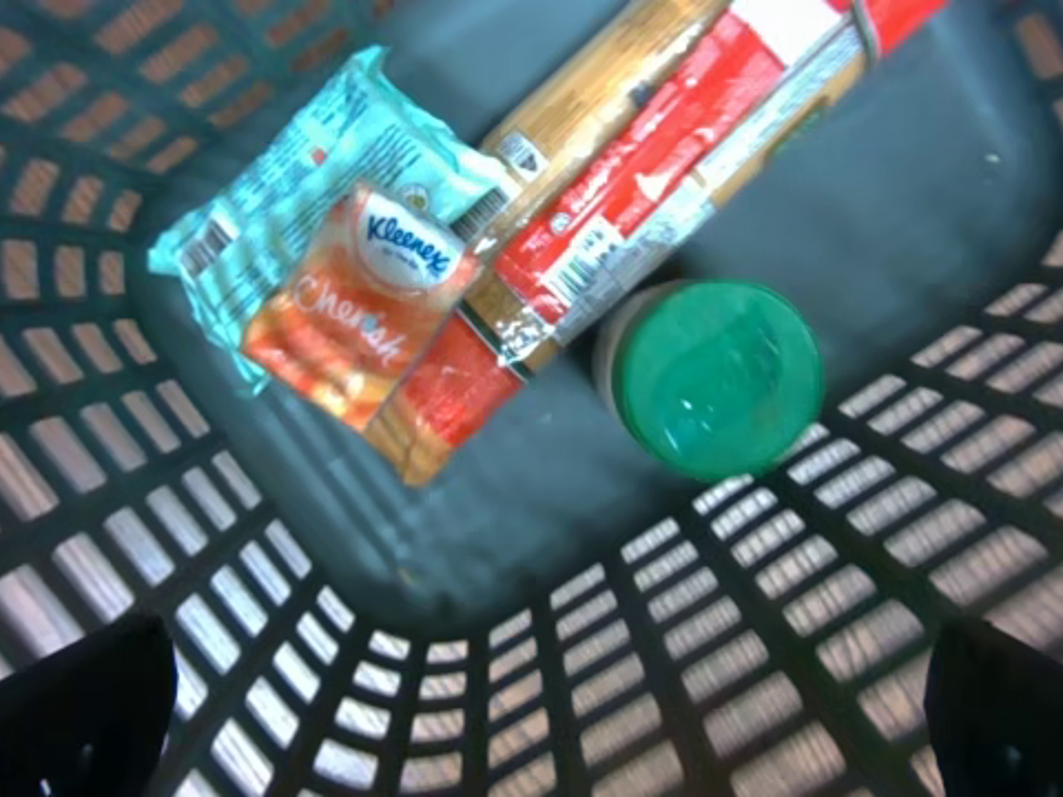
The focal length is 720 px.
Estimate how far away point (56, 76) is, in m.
0.206
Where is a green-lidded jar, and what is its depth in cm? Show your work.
Pixel: (705, 350)
Edge pixels: (709, 282), (709, 479)
Span in pixels = 479 - 282 = 197 px
Physical span ~ 6.4 cm
Depth = focal length * physical span / span in pixels = 720 * 6.4 / 197 = 23.4 cm
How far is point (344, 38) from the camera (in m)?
0.276
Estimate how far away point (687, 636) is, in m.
0.237
